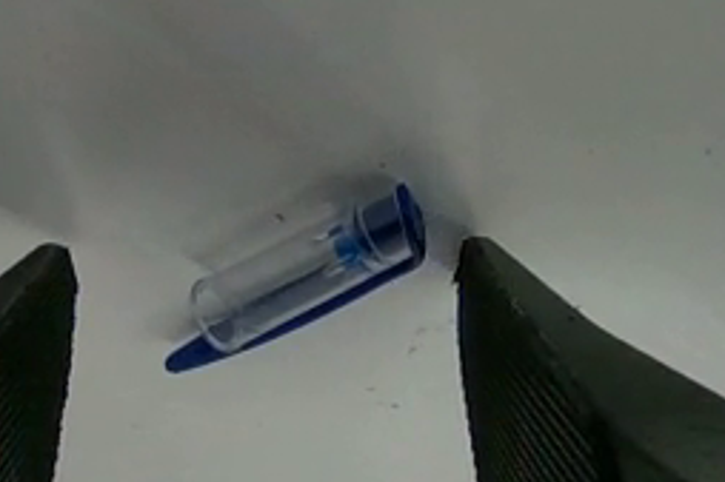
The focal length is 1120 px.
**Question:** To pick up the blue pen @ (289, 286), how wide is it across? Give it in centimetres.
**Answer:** Probably around 1.2 cm.

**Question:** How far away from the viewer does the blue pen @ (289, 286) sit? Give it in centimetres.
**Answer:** It's 15.5 cm away.

